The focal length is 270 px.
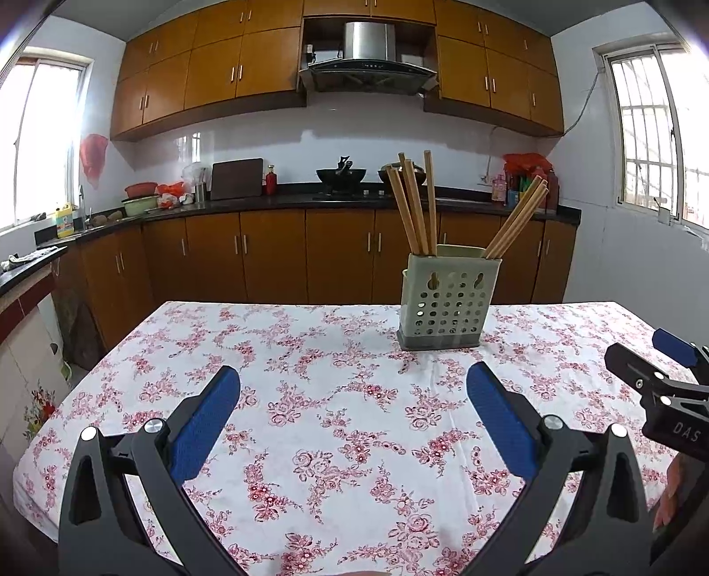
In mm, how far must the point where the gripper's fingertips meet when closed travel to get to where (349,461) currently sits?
148

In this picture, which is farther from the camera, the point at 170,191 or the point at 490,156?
the point at 490,156

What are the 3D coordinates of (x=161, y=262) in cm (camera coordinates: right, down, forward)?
(-126.5, -16.5, 147.1)

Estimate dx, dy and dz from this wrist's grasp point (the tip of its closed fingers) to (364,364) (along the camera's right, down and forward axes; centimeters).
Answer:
(1.4, 6.8, 22.6)

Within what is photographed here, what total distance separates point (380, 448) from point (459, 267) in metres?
0.24

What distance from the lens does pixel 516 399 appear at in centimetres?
7.8

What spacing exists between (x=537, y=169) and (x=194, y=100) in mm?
2492

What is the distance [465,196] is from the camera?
196.6cm

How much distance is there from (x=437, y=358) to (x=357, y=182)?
1447 millimetres

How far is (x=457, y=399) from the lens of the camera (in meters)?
0.29

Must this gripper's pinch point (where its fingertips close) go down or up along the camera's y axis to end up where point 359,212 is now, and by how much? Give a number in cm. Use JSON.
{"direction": "up", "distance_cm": 44.6}

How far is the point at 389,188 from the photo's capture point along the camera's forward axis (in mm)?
1651

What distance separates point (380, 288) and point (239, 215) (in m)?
0.93

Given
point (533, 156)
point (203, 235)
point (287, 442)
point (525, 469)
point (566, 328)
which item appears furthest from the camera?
point (533, 156)

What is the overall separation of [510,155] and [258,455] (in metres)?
2.47

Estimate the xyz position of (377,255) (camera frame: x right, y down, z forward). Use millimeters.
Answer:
(135, -182, 1543)

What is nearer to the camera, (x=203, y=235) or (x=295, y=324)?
(x=295, y=324)

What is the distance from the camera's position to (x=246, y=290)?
5.176 feet

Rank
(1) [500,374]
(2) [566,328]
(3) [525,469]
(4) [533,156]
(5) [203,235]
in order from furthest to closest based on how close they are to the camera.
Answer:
(4) [533,156] → (5) [203,235] → (2) [566,328] → (1) [500,374] → (3) [525,469]

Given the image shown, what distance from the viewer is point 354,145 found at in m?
1.81

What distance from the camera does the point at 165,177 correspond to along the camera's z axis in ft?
5.85

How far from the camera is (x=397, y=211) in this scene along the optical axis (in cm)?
145.8

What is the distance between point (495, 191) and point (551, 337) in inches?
73.87

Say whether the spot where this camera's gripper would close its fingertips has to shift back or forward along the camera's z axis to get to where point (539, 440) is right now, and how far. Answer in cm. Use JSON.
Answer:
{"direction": "back", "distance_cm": 7.3}

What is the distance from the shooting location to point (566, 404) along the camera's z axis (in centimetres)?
24.9

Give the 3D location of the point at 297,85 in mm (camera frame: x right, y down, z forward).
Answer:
(-352, -1254, 1330)

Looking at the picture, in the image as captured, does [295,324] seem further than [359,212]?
No
